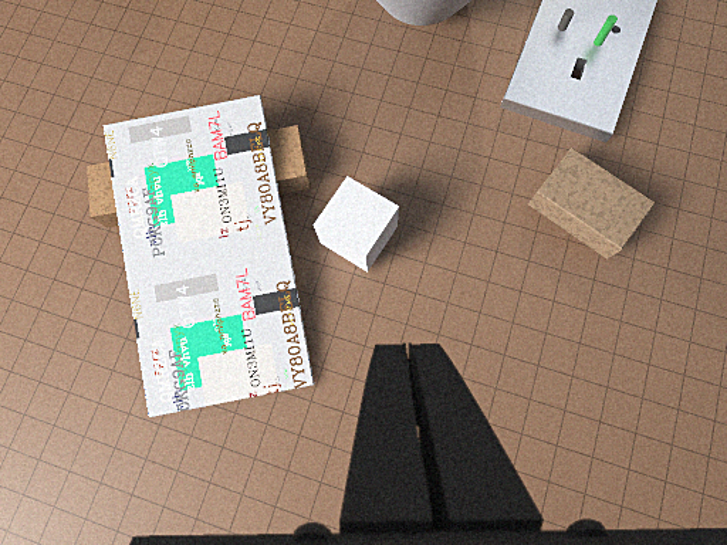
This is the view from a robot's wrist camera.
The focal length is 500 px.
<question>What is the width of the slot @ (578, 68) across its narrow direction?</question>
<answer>0.7 cm</answer>
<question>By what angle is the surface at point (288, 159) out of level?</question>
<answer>0°</answer>
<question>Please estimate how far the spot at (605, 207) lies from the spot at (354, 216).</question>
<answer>15.0 cm</answer>
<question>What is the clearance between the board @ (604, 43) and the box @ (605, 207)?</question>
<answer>2.5 cm</answer>
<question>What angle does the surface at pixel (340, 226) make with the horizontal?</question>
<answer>0°</answer>
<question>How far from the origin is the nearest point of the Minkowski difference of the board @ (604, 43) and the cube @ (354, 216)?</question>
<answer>11.1 cm</answer>
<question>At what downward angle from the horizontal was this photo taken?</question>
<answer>76°</answer>
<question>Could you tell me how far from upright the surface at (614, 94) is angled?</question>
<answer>90°</answer>
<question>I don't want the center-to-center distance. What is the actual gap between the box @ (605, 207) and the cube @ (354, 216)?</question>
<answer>8.5 cm</answer>
